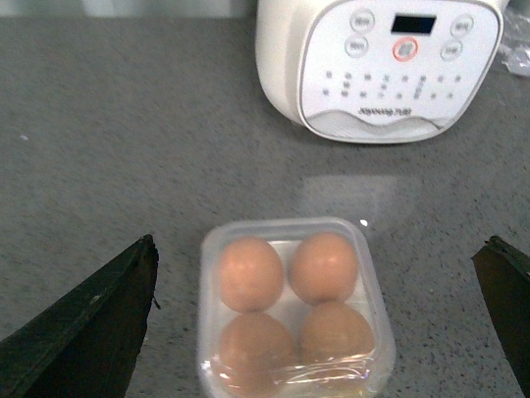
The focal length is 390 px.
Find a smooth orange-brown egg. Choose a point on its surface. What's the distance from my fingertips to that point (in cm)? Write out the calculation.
Where the fingertips would meet: at (315, 251), depth ≈ 10.2 cm
Smooth orange-brown egg: at (324, 265), depth ≈ 22.2 cm
Forward = object depth - fingertip depth = 22.2 - 10.2 = 12.0 cm
Right of the fingertips ≈ 1.6 cm
Down from the fingertips ≈ 3.4 cm
Distance = sqrt(forward^2 + right^2 + down^2) = sqrt(12.0^2 + 1.6^2 + 3.4^2) = 12.6 cm
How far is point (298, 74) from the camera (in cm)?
30.0
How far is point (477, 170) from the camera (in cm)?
36.8
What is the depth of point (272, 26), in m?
0.314
